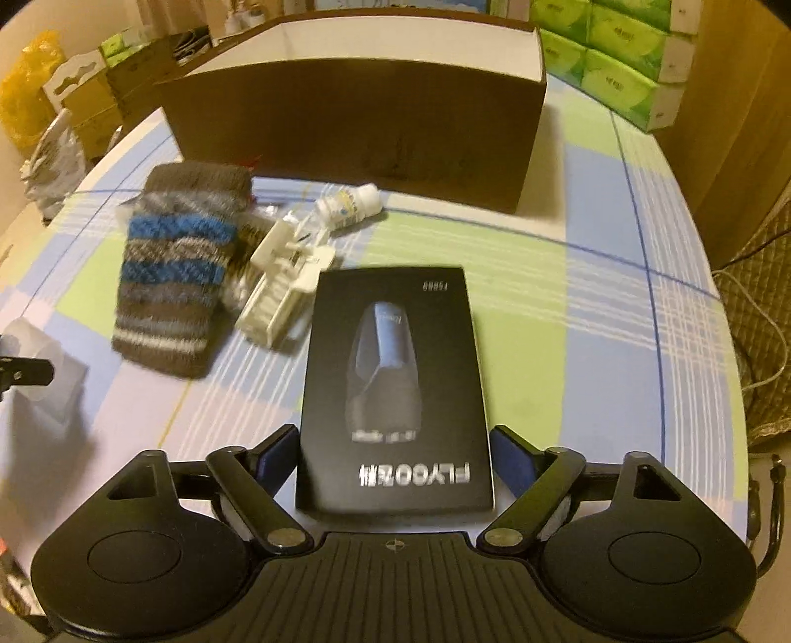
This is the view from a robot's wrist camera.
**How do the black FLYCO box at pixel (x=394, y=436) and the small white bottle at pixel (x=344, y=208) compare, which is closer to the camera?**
The nearer one is the black FLYCO box.

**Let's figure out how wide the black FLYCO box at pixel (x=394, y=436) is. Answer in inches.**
Around 2.7 in across.

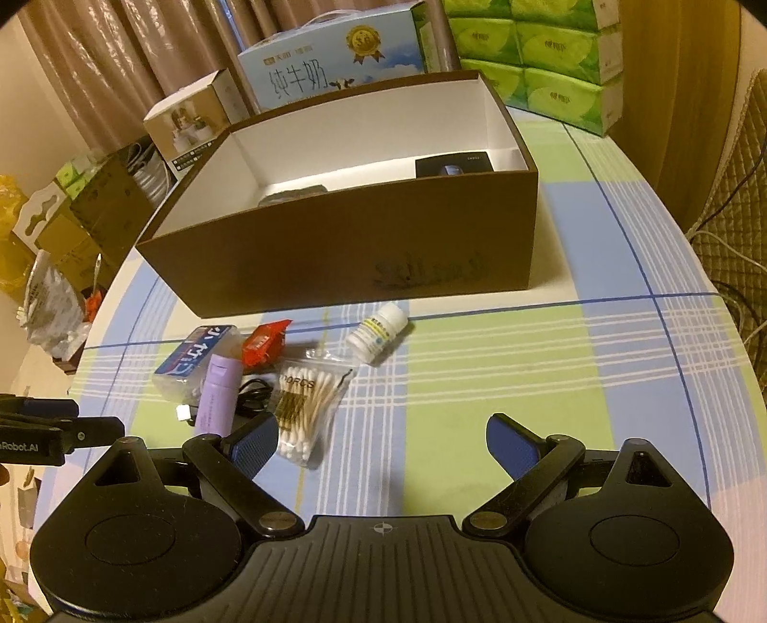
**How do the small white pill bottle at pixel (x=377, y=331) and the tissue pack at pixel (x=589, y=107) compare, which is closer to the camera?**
The nearer one is the small white pill bottle.

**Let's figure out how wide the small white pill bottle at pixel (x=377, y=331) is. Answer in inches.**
Around 1.1 in across.

